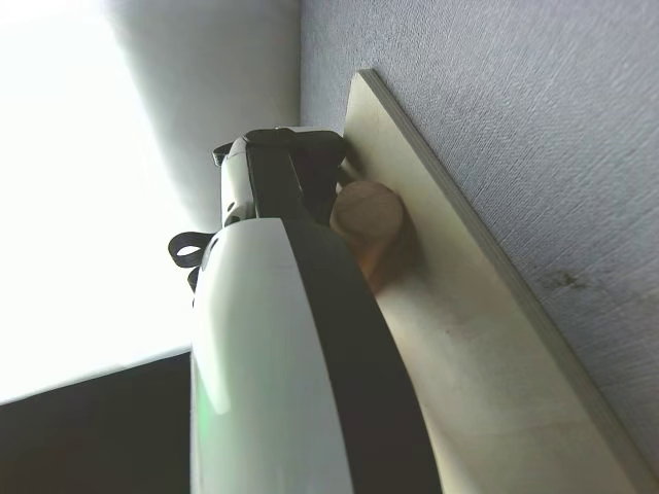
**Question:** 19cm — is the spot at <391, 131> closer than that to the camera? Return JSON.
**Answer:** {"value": true}

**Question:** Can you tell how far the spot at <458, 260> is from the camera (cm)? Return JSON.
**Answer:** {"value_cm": 10.5}

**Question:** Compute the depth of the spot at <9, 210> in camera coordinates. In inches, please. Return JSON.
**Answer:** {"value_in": 9.6}

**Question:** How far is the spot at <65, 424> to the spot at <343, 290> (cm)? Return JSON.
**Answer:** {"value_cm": 63.2}

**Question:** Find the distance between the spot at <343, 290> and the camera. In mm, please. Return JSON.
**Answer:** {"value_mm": 68}

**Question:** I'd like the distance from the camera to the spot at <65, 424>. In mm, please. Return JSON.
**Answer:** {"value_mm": 477}

